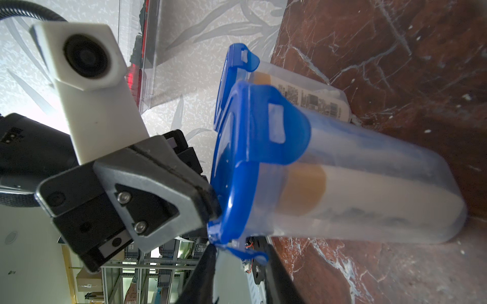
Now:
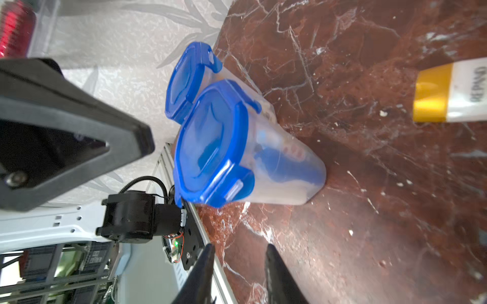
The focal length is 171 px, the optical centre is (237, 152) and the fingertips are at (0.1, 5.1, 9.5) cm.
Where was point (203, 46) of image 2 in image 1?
[236, 47]
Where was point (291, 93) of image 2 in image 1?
[372, 68]
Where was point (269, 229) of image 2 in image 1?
[347, 261]
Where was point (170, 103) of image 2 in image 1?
[216, 115]
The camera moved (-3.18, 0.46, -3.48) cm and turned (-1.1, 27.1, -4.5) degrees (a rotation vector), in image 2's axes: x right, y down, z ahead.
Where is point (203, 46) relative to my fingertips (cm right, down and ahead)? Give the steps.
Match in image 1: (236, 47)
Lens distortion: small
Without the rotation = (236, 47) rotated by (1.1, -27.1, 4.5) degrees = (158, 27)
Shift in x = 158 − 203 = -45 px
Pixels from centre = 158 − 237 = -79 px
Depth = (focal length × move right − pixels from centre × move ahead) / shift = (171 × (-3.18) − (-79) × (-3.48)) / (-45) = (-543.78 − 274.92) / (-45) = -818.7 / (-45) = 18.2 cm
Right of the camera ≈ -3.6 cm
Down from the camera ≈ -10.5 cm
Offset = (right, down, depth) − fingertips = (-3.6, -10.5, 18.2) − (0.1, 5.1, 9.5) = (-3.7, -15.6, 8.7) cm
Would closing now pinch that exact spot? no
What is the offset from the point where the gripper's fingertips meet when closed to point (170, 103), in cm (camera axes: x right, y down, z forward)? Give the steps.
Match in image 1: (216, 115)
Lens distortion: small
Without the rotation = (216, 115) rotated by (1.1, -27.1, 4.5) degrees = (125, 98)
Shift in x = 125 − 170 = -45 px
Pixels from centre = 125 − 237 = -112 px
Depth = (focal length × move right − pixels from centre × move ahead) / shift = (171 × (-3.18) − (-112) × (-3.48)) / (-45) = (-543.78 − 389.76) / (-45) = -933.54 / (-45) = 20.7 cm
Right of the camera ≈ -8.1 cm
Down from the camera ≈ -5.5 cm
Offset = (right, down, depth) − fingertips = (-8.1, -5.5, 20.7) − (0.1, 5.1, 9.5) = (-8.2, -10.6, 11.2) cm
Would closing now pinch that exact spot? no
